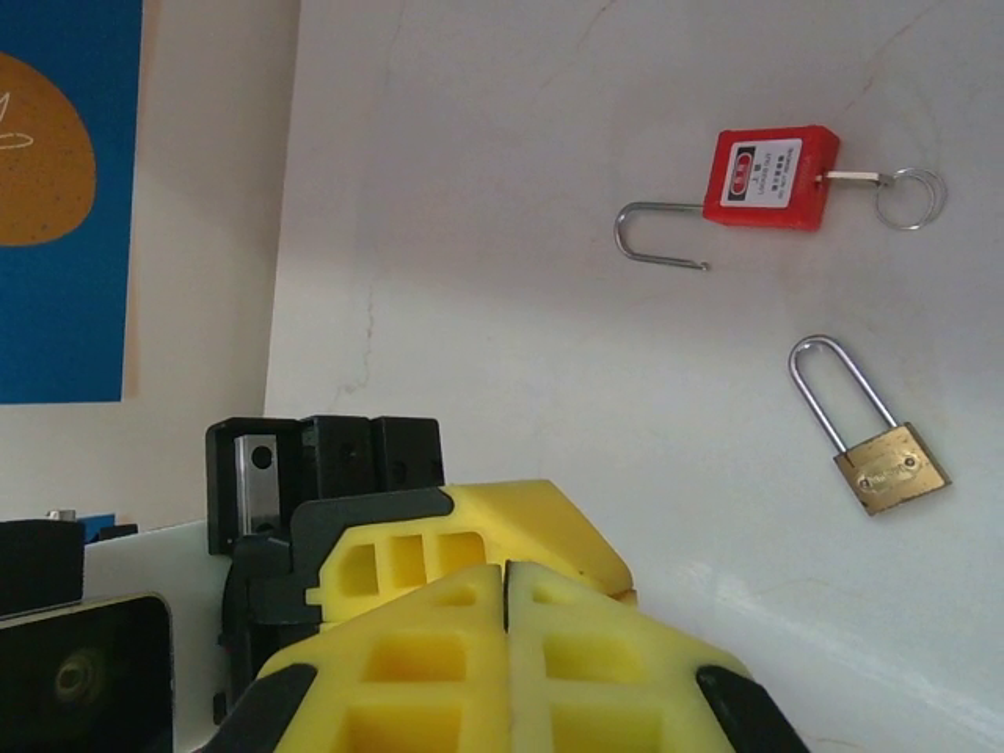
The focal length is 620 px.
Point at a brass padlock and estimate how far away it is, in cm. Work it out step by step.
Location: (890, 469)
Opposite edges: (800, 341), (911, 499)
Size in pixels = √((911 − 800)² + (499 − 341)²) = 193 px
Physical size ≈ 7.4 cm
Distance = focal length × physical size ÷ size in pixels = 620 × 7.4 ÷ 193 = 23.8 cm
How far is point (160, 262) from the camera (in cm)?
62.2
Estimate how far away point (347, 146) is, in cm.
54.4
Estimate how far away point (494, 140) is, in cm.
40.5
